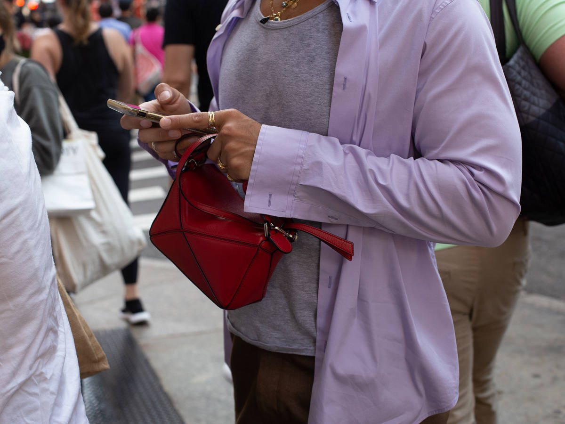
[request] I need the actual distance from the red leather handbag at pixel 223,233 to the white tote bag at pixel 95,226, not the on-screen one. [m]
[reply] 1.13 meters
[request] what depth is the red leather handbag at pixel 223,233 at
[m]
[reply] 1.24 meters
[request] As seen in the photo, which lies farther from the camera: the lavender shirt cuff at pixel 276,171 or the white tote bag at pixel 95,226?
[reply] the white tote bag
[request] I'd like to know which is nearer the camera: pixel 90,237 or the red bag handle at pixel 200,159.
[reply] the red bag handle at pixel 200,159
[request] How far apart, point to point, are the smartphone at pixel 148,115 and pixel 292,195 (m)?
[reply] 0.23 meters
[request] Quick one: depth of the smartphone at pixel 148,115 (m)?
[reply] 1.27 meters
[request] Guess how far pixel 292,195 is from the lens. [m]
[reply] 1.26 meters
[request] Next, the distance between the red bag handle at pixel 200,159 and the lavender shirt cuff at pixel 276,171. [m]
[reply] 0.14 meters
